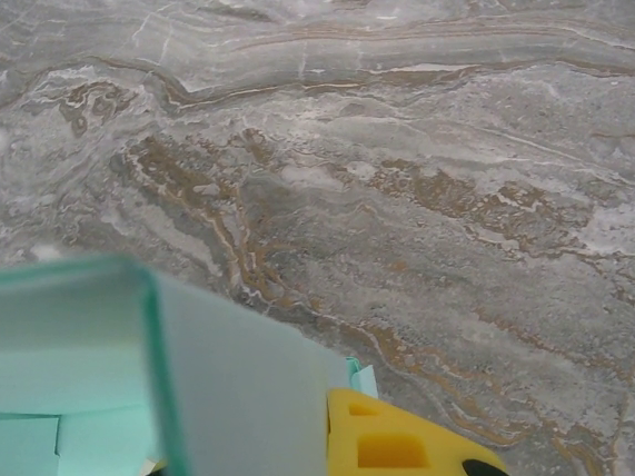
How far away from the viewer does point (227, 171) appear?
10.63 inches

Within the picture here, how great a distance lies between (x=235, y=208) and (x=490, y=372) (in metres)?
0.163

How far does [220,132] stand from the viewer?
284 millimetres

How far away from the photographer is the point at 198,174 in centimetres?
27.1

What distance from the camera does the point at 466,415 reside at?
19.6 centimetres

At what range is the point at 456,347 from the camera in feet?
0.690

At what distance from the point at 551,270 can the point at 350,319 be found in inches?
4.23

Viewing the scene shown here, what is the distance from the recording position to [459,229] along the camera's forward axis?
23.9 centimetres

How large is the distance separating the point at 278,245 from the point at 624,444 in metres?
0.188

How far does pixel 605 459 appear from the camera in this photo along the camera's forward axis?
183 millimetres

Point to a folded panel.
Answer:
(252, 405)

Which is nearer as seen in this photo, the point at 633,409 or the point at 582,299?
the point at 633,409

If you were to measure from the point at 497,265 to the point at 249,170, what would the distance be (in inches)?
6.04

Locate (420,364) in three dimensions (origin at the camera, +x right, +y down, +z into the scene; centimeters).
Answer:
(5.0, 6.1, 20.8)

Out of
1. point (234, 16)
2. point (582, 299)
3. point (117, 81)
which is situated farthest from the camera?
point (234, 16)

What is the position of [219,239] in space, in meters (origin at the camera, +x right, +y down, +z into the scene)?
(-0.056, 0.001, 0.249)

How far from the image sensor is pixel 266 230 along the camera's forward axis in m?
0.249

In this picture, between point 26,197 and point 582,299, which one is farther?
point 26,197
